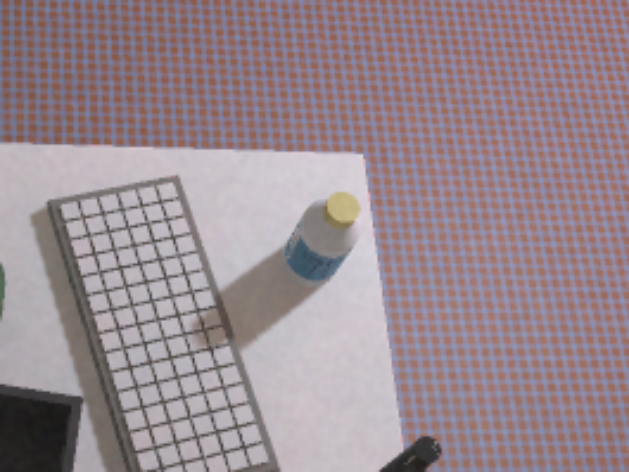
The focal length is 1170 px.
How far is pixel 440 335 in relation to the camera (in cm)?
203.1

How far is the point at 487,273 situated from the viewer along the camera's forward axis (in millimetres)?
2113

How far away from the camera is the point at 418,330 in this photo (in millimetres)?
2024

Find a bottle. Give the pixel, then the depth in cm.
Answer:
(321, 240), 104.8 cm

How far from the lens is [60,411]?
937 mm

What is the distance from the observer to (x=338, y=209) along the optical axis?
1034mm

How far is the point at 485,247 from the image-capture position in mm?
2137
